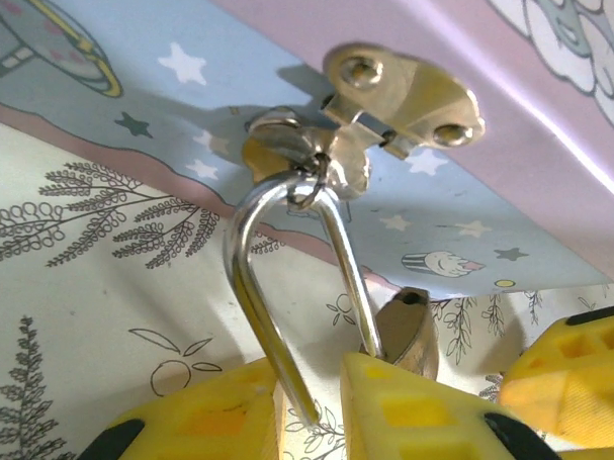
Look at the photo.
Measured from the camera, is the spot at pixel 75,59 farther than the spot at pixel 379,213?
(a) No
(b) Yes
(a) No
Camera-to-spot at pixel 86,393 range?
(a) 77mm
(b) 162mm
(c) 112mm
(a) 77mm
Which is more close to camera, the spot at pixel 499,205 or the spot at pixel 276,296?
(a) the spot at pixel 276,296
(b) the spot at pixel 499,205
(b) the spot at pixel 499,205
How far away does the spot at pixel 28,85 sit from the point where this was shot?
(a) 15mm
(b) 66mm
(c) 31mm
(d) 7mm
(b) 66mm
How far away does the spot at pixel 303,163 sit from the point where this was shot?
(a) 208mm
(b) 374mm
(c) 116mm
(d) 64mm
(d) 64mm
